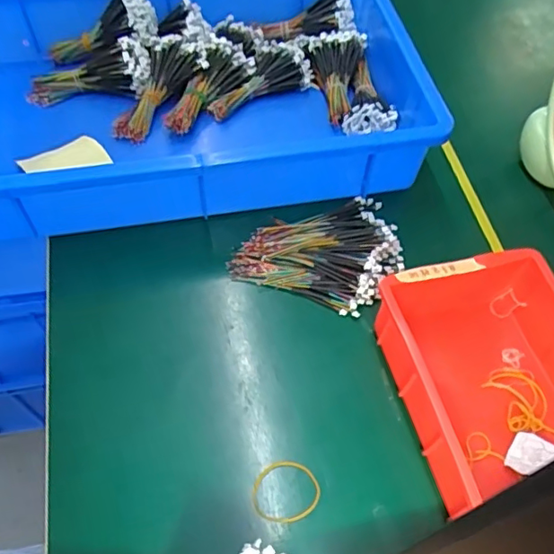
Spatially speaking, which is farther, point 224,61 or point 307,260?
point 224,61

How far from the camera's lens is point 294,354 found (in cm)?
42.6

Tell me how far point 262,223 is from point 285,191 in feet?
0.118

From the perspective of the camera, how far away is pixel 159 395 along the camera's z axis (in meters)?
0.399

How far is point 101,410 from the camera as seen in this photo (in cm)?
38.9

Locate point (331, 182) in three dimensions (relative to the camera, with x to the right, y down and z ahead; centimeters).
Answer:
(5.1, -8.6, 51.0)

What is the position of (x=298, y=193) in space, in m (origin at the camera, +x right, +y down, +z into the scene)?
(0.020, -0.076, 0.513)

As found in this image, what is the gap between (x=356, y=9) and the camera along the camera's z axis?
0.660 meters

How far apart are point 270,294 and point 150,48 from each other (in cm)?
31.7

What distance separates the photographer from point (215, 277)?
1.548 feet

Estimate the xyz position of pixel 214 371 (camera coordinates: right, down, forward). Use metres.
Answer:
(-0.050, 0.075, 0.413)

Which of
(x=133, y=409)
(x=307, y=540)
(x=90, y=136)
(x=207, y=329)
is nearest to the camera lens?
(x=307, y=540)

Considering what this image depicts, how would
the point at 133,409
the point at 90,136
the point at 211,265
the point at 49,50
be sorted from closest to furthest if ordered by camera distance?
the point at 133,409, the point at 211,265, the point at 90,136, the point at 49,50

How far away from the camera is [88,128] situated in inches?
22.22

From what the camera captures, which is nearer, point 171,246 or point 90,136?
point 171,246

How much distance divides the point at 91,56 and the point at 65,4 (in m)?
0.054

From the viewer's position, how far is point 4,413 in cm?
107.2

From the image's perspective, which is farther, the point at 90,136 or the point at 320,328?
the point at 90,136

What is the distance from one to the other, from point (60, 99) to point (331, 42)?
1.002ft

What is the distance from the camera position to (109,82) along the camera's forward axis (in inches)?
23.33

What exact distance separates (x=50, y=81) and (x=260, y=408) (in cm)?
42.8

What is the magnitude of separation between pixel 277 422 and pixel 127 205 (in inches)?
8.91

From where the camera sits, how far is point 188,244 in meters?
0.497
